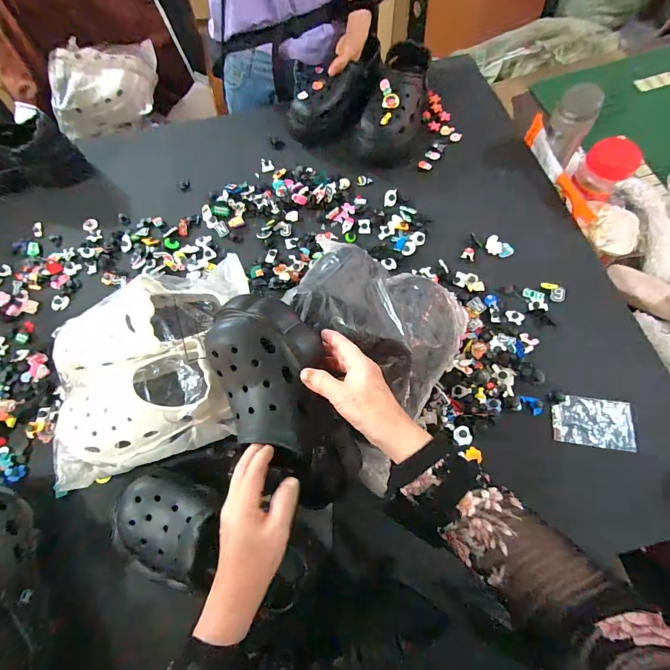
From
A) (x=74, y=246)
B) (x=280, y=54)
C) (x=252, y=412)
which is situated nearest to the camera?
(x=252, y=412)

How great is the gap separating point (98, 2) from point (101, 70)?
0.579ft

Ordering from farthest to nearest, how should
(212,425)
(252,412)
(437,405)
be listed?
(437,405)
(212,425)
(252,412)

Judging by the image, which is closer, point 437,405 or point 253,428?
point 253,428

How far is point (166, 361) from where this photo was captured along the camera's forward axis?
463 millimetres

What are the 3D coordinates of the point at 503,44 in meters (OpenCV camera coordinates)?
(0.492, -0.847, 1.106)

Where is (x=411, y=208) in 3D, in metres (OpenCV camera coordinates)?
(0.144, -0.236, 0.688)

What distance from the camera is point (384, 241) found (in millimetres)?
669

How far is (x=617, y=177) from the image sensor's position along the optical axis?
2.475ft

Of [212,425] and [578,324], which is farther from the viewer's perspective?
[578,324]

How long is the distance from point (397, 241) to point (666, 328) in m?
0.52

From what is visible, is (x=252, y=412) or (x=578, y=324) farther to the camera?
(x=578, y=324)

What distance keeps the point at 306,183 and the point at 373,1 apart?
1.259ft

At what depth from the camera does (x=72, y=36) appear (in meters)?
1.05

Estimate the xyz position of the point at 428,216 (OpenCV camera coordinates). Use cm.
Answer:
(17.5, -22.0, 68.8)

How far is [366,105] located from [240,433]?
64.2cm

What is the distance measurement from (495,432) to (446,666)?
0.30 metres

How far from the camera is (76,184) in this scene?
0.74 m

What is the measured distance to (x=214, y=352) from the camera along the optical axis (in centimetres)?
40.1

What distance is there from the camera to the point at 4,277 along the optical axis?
0.65m

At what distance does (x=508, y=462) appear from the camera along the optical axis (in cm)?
51.6

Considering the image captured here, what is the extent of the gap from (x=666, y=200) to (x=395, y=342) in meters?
0.81

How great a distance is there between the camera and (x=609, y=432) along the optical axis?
20.82 inches
